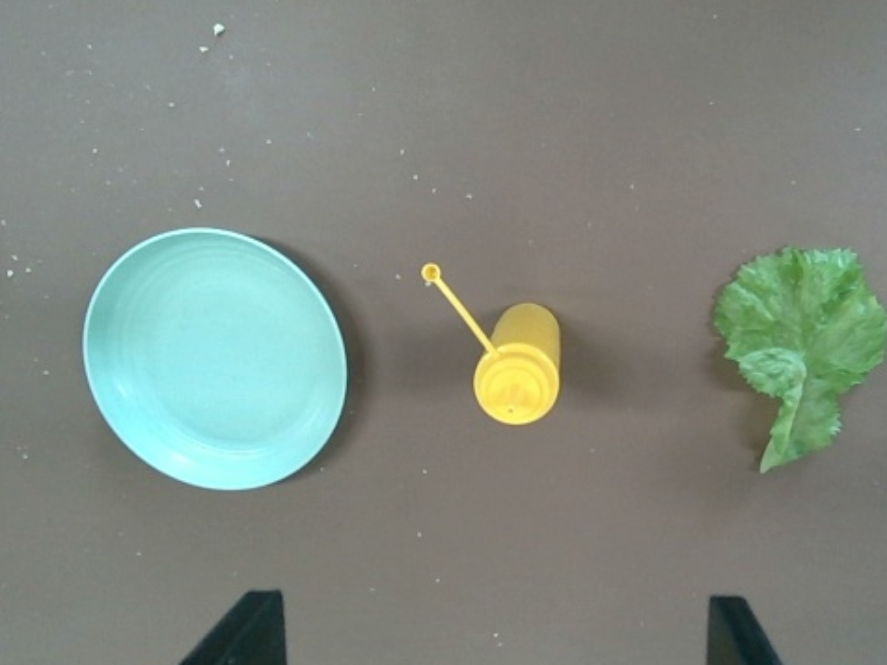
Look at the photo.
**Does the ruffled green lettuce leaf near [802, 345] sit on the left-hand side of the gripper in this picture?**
Nope.

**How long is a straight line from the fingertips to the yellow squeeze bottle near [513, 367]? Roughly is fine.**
234 millimetres.

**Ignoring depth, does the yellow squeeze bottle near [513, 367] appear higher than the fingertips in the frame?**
Yep.

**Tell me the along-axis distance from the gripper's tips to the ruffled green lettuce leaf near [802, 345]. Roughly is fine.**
363 millimetres.

